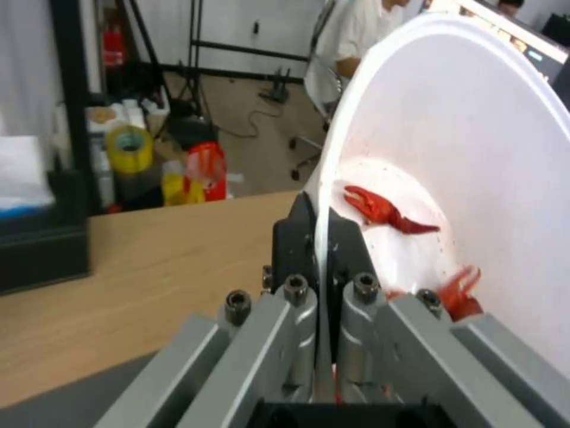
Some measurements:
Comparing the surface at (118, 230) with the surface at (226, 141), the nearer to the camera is the surface at (118, 230).
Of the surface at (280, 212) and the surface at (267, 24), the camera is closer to the surface at (280, 212).
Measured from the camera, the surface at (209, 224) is 0.679m away.
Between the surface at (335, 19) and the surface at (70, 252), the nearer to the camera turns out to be the surface at (70, 252).
